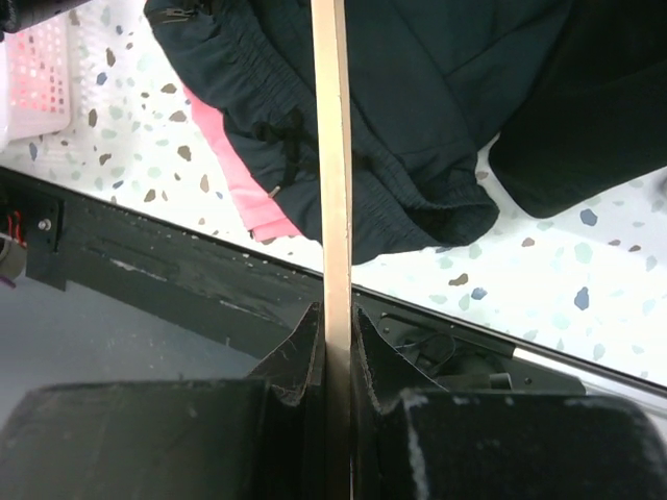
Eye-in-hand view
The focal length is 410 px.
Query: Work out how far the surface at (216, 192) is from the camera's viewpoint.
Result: Approximately 44.5 centimeters.
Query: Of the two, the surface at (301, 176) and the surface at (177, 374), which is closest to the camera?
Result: The surface at (301, 176).
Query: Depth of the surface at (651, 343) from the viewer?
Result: Approximately 36.1 centimeters.
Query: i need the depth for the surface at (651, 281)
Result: Approximately 35.2 centimeters.
